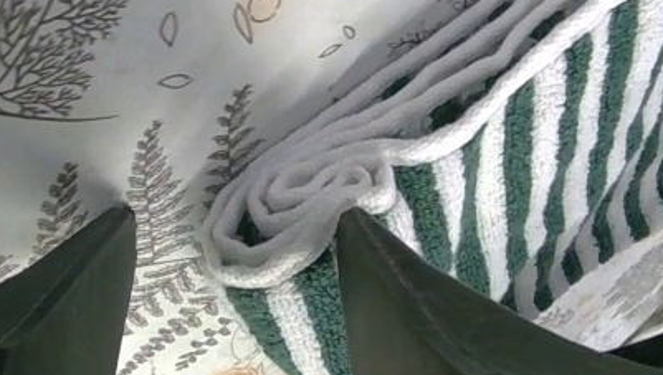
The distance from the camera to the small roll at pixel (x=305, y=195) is 6.1 inches.
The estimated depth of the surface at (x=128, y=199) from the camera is 5.6 inches.
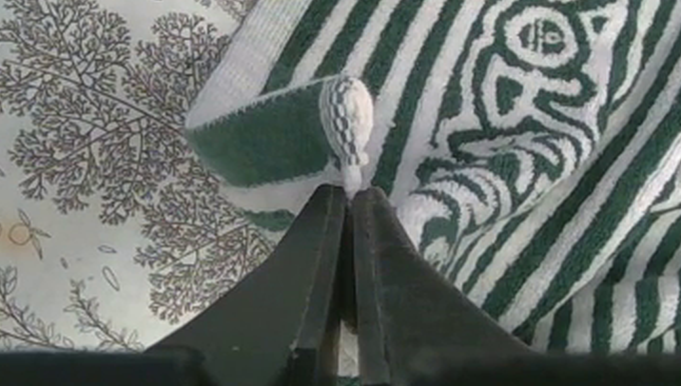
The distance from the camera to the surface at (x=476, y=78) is 13.0 inches.
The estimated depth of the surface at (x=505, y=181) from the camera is 12.2 inches.
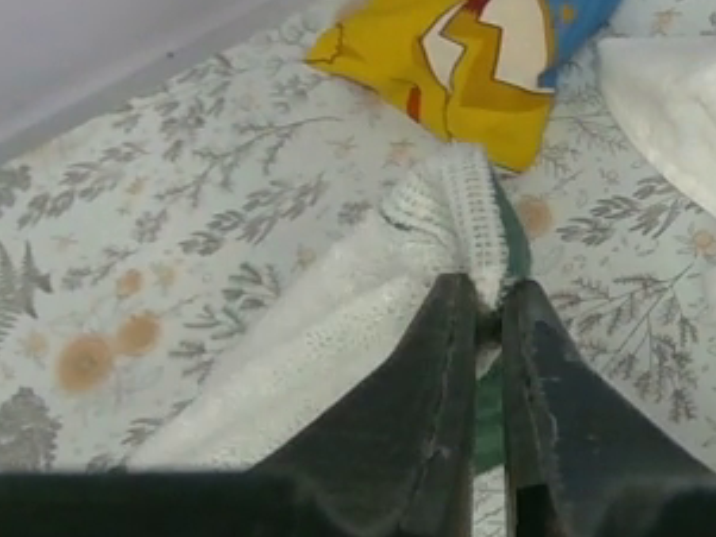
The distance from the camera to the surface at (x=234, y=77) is 29.0 inches.
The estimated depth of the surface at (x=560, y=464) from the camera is 3.1 inches.
